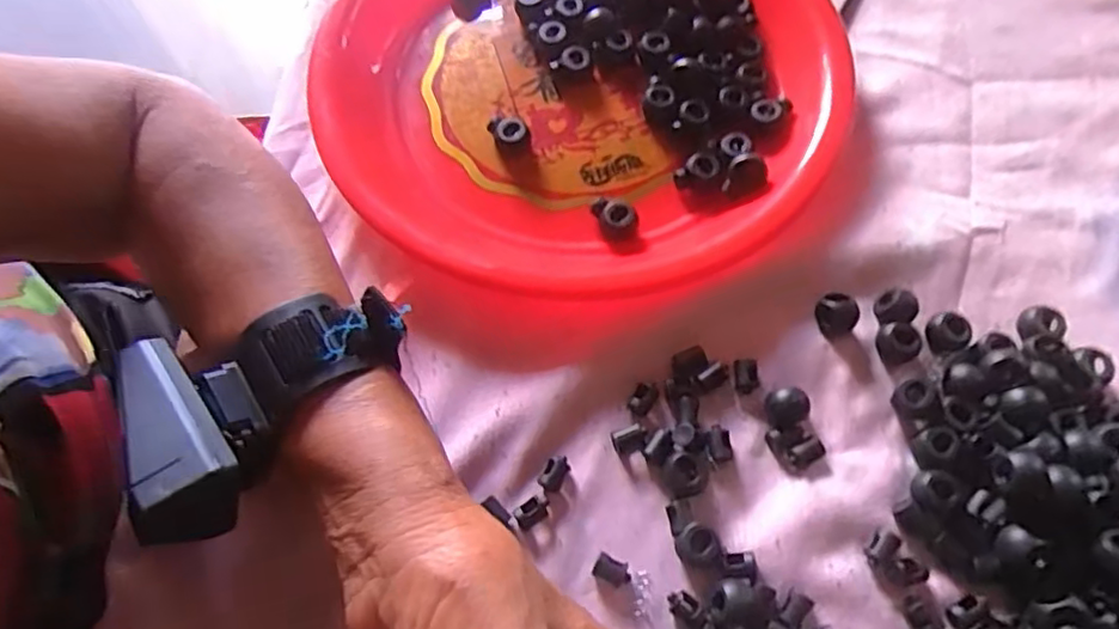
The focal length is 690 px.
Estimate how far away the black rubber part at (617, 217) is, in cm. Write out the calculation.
Endpoints: (591, 213), (637, 213)
True size: about 2.1 cm
Size in pixels = 637 - 591 = 46 px
Distance = focal length * true size / size in pixels = 690 * 2.1 / 46 = 31.5 cm
